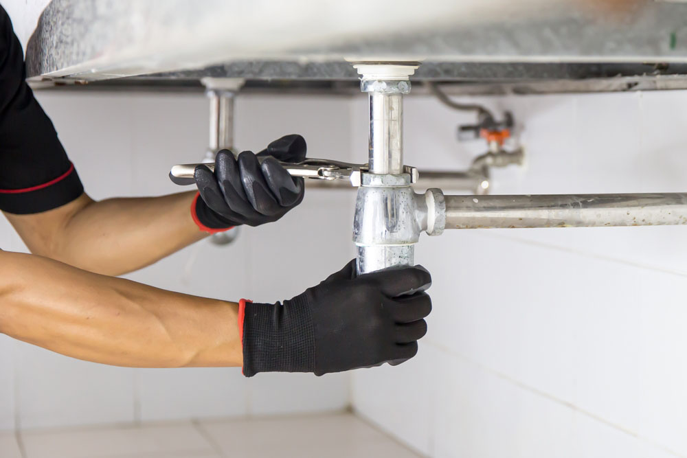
Looking at the black work glove at x=339, y=324, how wide is it (inches)? Answer in a sentence.

The physical width of the black work glove at x=339, y=324 comes out to 3.5 in.

I'd like the real length of the pipe slip nut at x=435, y=211, please. I need it in inches. Answer in a sentence.

Judging from the image, the pipe slip nut at x=435, y=211 is about 1.7 in long.

closer to camera: the red cuff on glove at x=241, y=320 or the horizontal drain pipe at x=424, y=181? Answer in a sentence.

Between the red cuff on glove at x=241, y=320 and the horizontal drain pipe at x=424, y=181, the one more in the foreground is the red cuff on glove.

